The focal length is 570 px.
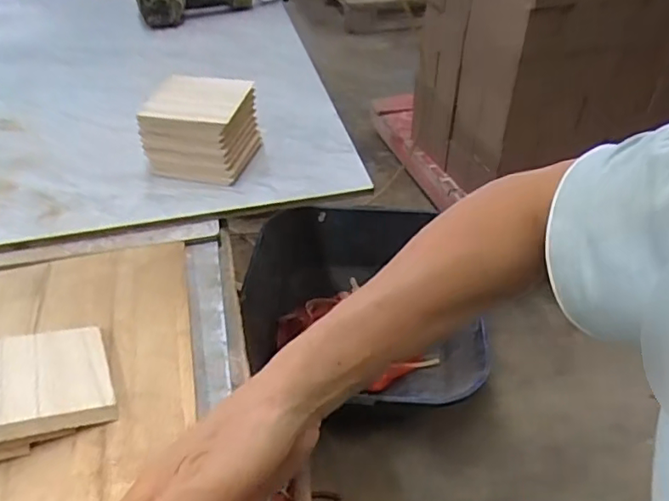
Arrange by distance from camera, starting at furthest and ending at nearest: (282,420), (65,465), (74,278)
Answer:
(74,278) > (65,465) > (282,420)

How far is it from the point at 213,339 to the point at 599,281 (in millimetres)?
324

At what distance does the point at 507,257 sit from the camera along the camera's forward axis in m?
0.338

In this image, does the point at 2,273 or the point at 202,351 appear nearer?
the point at 202,351

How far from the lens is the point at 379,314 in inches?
12.79

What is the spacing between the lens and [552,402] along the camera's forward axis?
125.2 centimetres

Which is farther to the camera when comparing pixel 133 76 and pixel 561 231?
pixel 133 76

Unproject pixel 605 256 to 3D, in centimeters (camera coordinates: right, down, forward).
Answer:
(13.6, 0.3, 28.2)

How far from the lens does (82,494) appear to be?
0.385m

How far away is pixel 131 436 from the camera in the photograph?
1.361 ft

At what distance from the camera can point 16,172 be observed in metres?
0.654

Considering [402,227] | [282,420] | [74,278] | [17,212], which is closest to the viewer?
[282,420]

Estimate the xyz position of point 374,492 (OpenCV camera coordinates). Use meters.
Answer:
(0.076, 0.452, 1.071)

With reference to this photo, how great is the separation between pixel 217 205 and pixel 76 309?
0.568ft

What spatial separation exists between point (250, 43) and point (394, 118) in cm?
120.2

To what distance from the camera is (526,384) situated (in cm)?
126.3

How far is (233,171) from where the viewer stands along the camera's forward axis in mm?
634

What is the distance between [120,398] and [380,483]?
763 mm

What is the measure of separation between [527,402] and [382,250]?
1.832ft

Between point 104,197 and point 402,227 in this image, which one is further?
point 402,227

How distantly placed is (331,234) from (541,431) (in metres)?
0.689

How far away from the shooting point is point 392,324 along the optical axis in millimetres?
330

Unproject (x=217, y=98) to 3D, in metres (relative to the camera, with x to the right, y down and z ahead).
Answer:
(-0.125, -0.163, 0.622)
